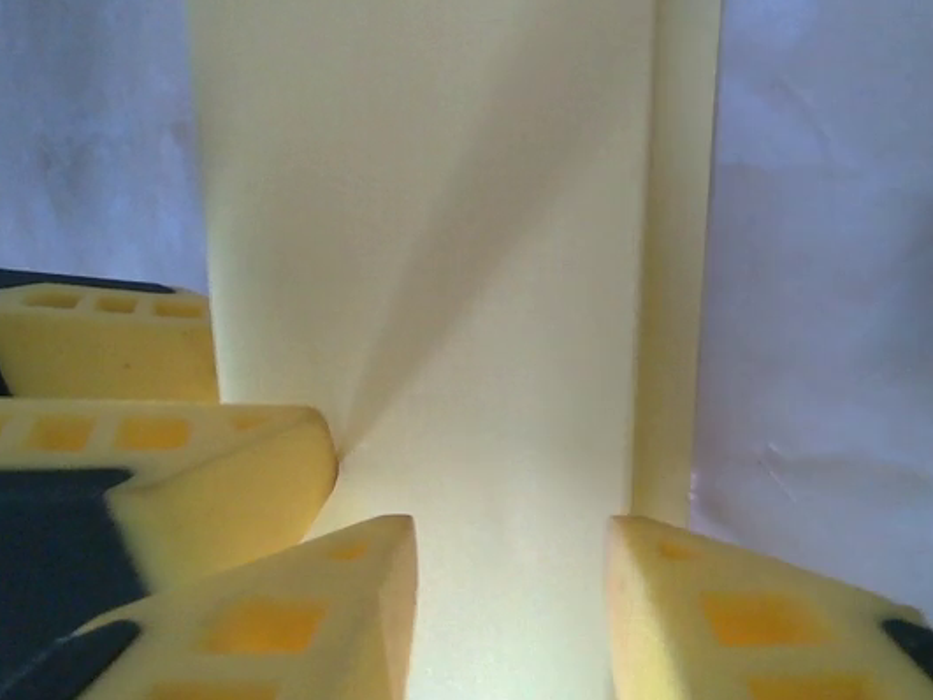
the paper at (424, 44) distance along gripper axis - 0.039 m
jaw alignment to the paper at (424, 44) - 0.013 m to the left / 0.060 m up
